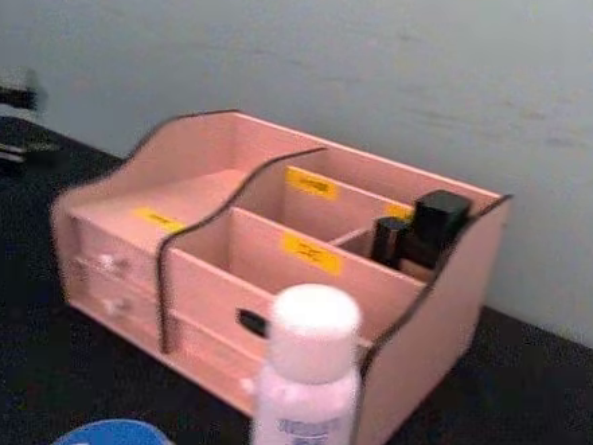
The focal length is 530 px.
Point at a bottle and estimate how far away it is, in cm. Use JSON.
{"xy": [307, 390], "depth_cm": 20.4}
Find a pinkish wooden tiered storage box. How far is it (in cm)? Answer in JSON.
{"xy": [231, 207], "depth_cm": 37.8}
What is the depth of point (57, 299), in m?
0.430
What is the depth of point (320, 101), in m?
0.551
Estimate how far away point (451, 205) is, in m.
0.325
